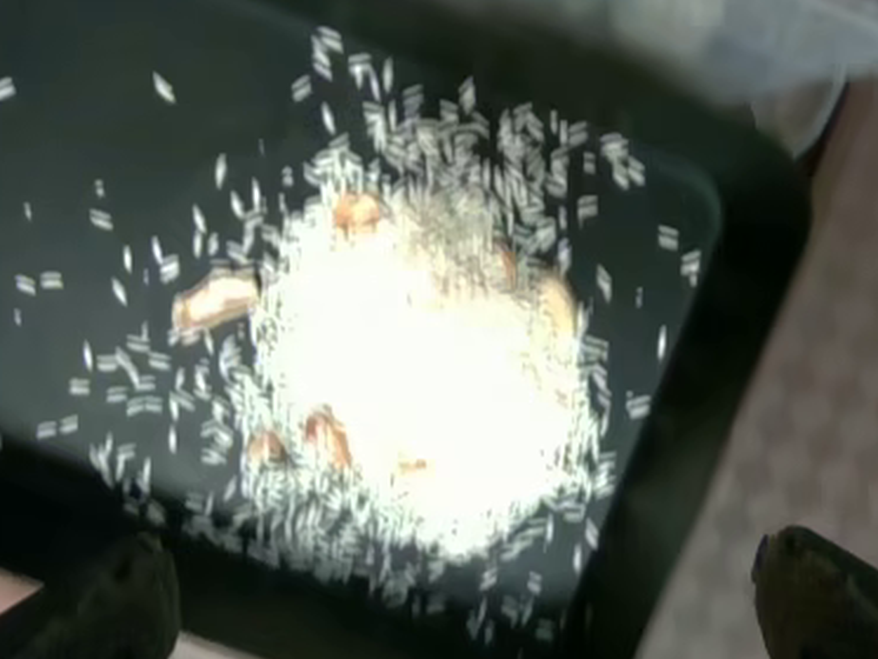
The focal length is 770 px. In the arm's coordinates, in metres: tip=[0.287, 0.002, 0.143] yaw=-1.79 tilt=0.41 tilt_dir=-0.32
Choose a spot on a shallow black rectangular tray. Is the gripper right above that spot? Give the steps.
Shallow black rectangular tray: at (22, 514)
Spot straight below the gripper: (437, 382)
Error right in the picture: about -0.131 m
Error up in the picture: about -0.042 m
Picture right, in the arm's axes = (cos(yaw), sin(yaw)) = (cos(-1.79), sin(-1.79)) = (-0.217, -0.976)
Picture up, in the arm's axes = (-sin(yaw), cos(yaw)) = (0.976, -0.217)
Move = error right * picture right + error up * picture up = -0.131 * (-0.217, -0.976) + (-0.042) * (0.976, -0.217) = (-0.013, 0.137) m
New position = tip + move = (0.287, 0.002) + (-0.013, 0.137) = (0.274, 0.139) m
Distance to move = sqrt((-0.013)^2 + 0.137^2) = 0.138 m
Lined up (within 0.02 m)? 0.138 >= 0.02, so no
